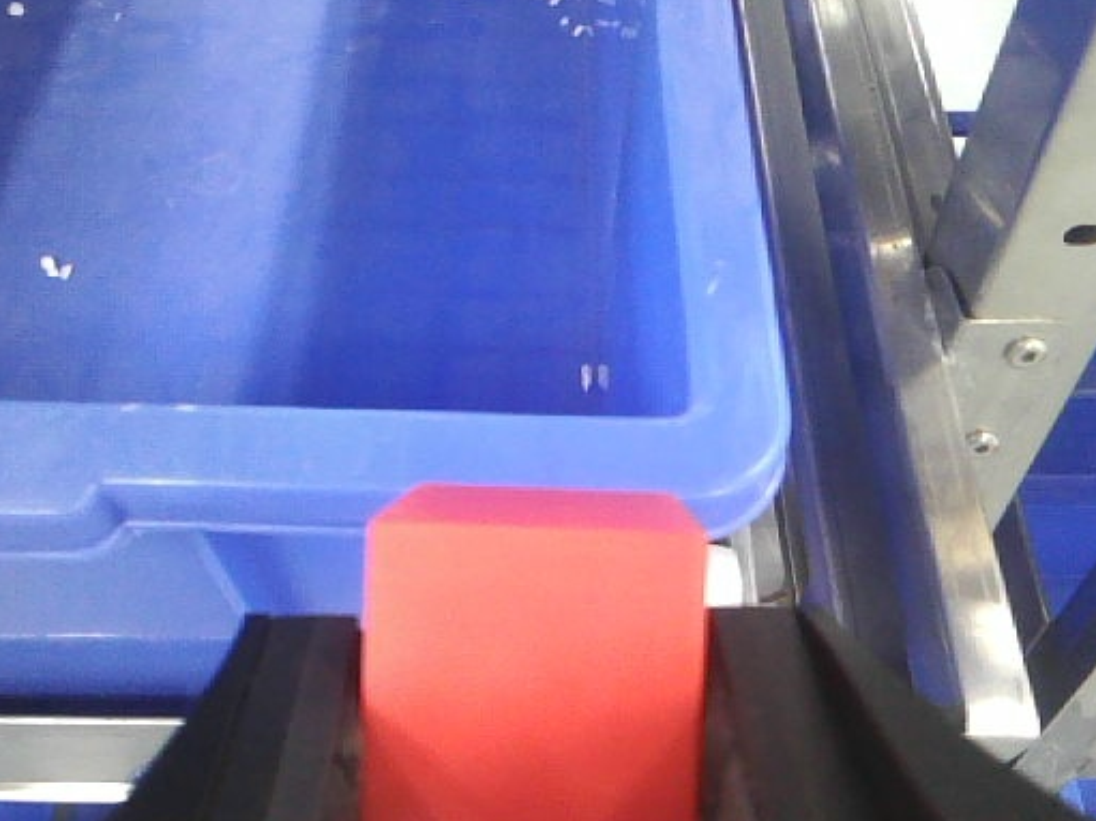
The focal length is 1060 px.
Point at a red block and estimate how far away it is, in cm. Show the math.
Position in the image: (537, 618)
Endpoints: (362, 668), (703, 682)
Span in pixels = sqrt((703 - 362)^2 + (682 - 668)^2) = 341 px
Actual span ≈ 3.2 cm
Depth = focal length * actual span / span in pixels = 1060 * 3.2 / 341 = 9.9 cm
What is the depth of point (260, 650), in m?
0.101
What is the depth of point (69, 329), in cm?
40.2
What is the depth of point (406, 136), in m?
0.463
